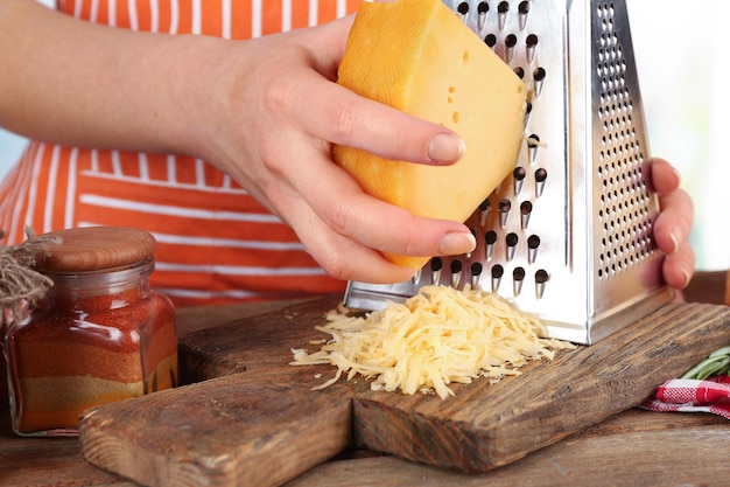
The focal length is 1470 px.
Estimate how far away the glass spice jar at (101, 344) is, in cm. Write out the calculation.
Opposite edges: (74, 228), (74, 434)
Physical size: about 7.5 cm
Size in the image = 434 - 228 = 206 px
Depth = focal length * physical size / size in the image = 1470 * 7.5 / 206 = 53.5 cm
